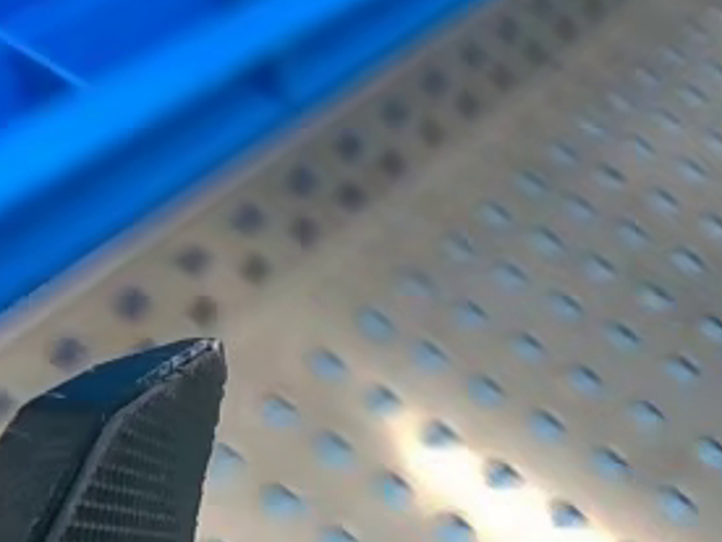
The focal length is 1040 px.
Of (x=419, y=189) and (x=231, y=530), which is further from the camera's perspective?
(x=419, y=189)

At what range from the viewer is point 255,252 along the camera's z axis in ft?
0.769

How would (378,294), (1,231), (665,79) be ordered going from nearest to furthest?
(1,231) < (378,294) < (665,79)

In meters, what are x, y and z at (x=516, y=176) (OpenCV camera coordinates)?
(0.043, -0.025, 0.278)

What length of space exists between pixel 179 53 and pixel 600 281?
0.113 metres

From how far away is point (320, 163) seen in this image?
0.238 meters

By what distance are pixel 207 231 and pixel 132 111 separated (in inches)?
1.20

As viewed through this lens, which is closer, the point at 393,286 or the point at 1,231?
the point at 1,231

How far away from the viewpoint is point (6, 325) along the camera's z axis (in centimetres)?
18.8

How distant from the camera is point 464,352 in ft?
0.775

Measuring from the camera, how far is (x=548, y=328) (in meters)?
0.240

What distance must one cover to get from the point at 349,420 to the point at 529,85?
0.127 metres

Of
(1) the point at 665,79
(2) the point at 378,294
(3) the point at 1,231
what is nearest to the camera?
(3) the point at 1,231

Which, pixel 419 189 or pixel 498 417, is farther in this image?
pixel 419 189

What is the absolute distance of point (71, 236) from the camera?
20.6 centimetres

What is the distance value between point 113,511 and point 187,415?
19 mm

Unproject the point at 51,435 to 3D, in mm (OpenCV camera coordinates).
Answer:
(-22, 12, 76)

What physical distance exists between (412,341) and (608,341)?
4.6 cm

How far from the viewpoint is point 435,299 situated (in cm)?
24.8

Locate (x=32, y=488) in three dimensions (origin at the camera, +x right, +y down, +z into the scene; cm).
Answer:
(-2.2, 1.5, 7.1)

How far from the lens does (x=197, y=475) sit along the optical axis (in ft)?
0.321

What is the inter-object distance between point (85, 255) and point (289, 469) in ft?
0.196

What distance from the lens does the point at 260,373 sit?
0.233m
